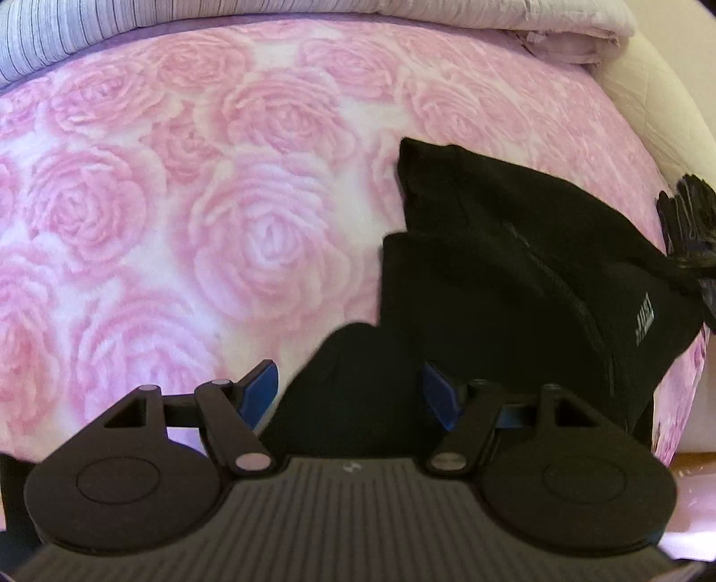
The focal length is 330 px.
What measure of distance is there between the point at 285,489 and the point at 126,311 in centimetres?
16.3

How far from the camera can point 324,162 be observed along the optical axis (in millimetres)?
233

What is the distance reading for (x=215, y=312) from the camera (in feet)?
0.589

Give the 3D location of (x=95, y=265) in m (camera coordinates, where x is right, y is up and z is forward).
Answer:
(-0.159, 0.016, 0.158)

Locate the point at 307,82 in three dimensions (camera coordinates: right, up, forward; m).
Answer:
(-0.042, 0.185, 0.252)

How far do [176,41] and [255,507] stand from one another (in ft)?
1.198

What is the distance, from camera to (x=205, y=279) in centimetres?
18.3

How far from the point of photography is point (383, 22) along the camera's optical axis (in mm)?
334

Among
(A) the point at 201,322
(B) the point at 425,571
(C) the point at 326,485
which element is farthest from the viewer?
(A) the point at 201,322

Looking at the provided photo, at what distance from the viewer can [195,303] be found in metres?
0.177

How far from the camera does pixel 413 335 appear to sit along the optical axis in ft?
0.660

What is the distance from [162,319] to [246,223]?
0.080 meters

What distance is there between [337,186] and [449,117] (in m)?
0.167

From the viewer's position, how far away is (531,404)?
8.4 cm

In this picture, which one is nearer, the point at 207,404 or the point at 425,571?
the point at 425,571

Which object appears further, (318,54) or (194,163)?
(318,54)

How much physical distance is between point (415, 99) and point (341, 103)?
0.284 feet

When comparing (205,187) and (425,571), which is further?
(205,187)

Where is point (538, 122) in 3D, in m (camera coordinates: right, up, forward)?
(0.263, 0.240, 0.378)

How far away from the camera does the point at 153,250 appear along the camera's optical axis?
17.5 centimetres

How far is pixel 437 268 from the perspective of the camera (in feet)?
0.740

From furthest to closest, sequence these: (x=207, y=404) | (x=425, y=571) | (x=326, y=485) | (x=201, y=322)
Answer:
(x=201, y=322), (x=207, y=404), (x=326, y=485), (x=425, y=571)

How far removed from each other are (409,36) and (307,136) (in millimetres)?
263
